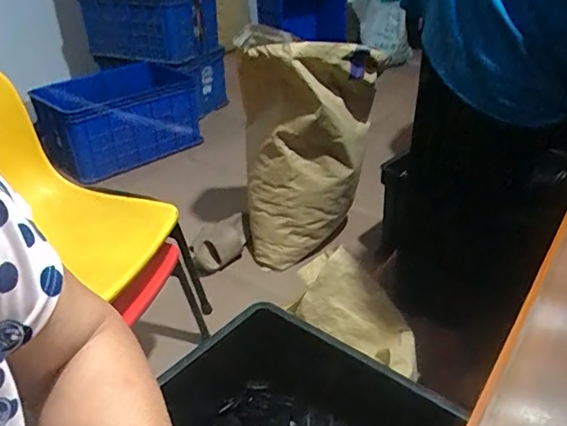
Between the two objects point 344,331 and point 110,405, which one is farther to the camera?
point 344,331

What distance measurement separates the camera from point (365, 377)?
0.835 metres

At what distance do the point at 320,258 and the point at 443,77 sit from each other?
53.9 cm

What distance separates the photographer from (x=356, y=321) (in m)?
1.106

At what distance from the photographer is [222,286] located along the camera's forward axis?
5.104 ft

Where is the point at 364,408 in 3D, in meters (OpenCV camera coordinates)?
(0.136, 0.328, 0.846)

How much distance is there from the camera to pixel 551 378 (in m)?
0.420

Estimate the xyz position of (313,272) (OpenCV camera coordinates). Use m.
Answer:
(0.071, 0.139, 1.178)

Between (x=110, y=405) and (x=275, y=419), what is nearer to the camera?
(x=110, y=405)

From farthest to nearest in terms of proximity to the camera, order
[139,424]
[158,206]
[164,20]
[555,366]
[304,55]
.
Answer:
[164,20], [304,55], [158,206], [555,366], [139,424]

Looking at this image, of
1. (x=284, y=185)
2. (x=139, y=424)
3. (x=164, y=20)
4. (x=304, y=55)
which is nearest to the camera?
(x=139, y=424)

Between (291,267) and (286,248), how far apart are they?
5.8cm

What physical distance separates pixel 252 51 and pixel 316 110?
209mm

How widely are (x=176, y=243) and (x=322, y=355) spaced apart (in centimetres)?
44.0

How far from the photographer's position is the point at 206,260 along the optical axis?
152.0 cm

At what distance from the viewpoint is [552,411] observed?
386mm

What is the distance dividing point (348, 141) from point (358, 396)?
748 millimetres

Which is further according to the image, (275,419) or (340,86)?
(340,86)

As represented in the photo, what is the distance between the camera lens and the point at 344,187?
1.513 m

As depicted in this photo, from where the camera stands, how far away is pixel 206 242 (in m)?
1.505

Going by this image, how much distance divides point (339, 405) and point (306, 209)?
0.685 m

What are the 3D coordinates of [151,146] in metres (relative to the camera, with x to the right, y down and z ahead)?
(-0.687, -0.348, 2.625)

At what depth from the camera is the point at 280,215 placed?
1464mm
